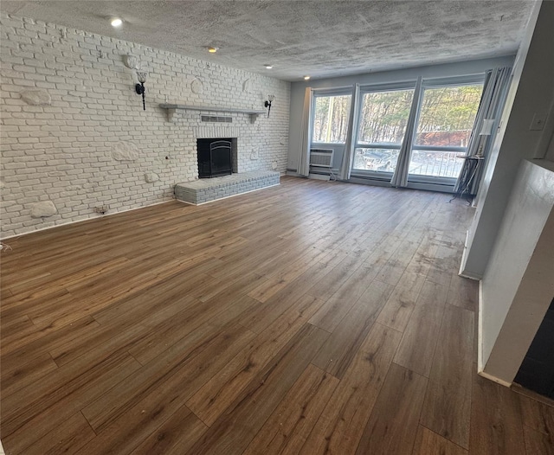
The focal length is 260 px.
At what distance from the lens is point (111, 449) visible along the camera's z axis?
3.56ft

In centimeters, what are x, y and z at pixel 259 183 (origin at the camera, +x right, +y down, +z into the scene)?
(-40, -98, 582)

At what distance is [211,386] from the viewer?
1.37m

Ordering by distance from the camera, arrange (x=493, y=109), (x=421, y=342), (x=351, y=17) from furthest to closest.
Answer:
(x=493, y=109) > (x=351, y=17) > (x=421, y=342)

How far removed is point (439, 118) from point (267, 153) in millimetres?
3904

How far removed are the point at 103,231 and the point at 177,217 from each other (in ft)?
3.16

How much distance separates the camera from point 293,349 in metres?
1.61

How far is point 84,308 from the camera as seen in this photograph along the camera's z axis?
1943 mm

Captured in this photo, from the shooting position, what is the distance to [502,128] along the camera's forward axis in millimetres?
2500

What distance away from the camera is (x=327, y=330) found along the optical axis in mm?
1780

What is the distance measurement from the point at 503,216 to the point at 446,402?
1.67 metres

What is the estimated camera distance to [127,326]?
177 cm

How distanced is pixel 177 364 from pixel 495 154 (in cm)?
319

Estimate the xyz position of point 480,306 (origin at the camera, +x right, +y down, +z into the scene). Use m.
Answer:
(1.59, 0.62, 2.04)

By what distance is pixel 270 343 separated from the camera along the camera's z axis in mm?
1651

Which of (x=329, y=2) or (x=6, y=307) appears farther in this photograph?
(x=329, y=2)

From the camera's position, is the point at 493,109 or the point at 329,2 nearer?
the point at 329,2

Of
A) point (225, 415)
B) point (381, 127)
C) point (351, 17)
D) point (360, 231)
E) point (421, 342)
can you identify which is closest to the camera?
point (225, 415)

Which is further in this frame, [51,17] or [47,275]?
[51,17]

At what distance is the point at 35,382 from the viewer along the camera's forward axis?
1.37 metres

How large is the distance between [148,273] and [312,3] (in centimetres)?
299

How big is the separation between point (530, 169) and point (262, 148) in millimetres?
5585

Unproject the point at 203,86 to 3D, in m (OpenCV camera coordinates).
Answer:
(-1.36, -2.64, 4.87)
